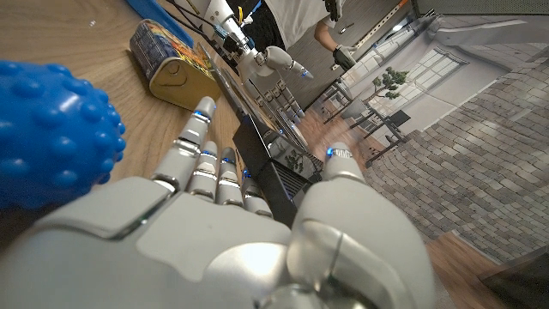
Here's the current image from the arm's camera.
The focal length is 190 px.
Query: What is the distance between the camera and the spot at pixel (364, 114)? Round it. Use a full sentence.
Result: The spot at pixel (364, 114) has a depth from the camera of 84 cm.
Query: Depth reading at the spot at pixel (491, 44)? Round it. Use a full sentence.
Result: Measured from the camera, the spot at pixel (491, 44) is 64 cm away.
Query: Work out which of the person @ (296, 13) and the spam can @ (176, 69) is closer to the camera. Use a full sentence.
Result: Looking at the person @ (296, 13) and the spam can @ (176, 69), what sits nearer the lens is the spam can.
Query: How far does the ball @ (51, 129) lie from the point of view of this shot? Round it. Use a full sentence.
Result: The camera sees the ball @ (51, 129) at a depth of 7 cm.
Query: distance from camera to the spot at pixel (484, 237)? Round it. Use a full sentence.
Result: The range from the camera to the spot at pixel (484, 237) is 41 cm.
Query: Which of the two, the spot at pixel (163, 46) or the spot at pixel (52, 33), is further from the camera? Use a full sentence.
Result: Of the spot at pixel (163, 46) and the spot at pixel (52, 33), the more remote from the camera is the spot at pixel (163, 46).
